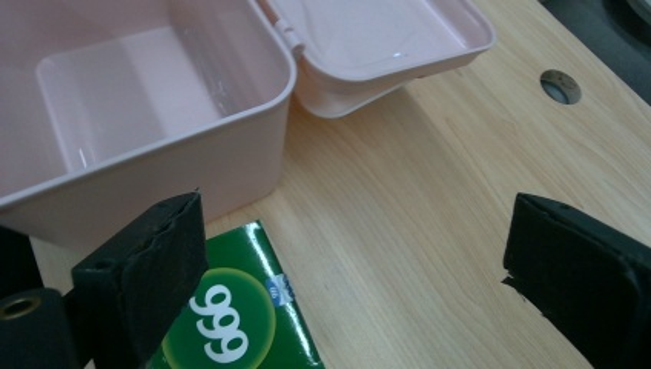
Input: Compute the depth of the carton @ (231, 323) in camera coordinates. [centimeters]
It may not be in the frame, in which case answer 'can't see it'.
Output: ~16.2 cm
